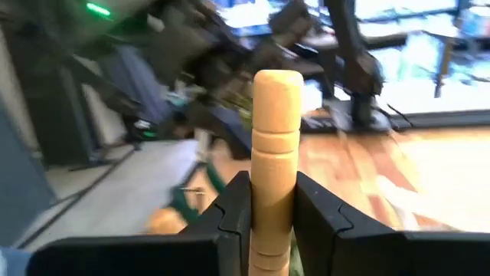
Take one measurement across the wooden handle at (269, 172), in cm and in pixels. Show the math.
Real span ≈ 1.6 cm
Opposite edges: (251, 172), (296, 173)
Apparent span = √((296 - 251)² + (173 - 172)²) = 45 px
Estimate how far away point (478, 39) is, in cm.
174.8
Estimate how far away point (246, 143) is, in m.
0.238
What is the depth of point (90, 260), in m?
0.035
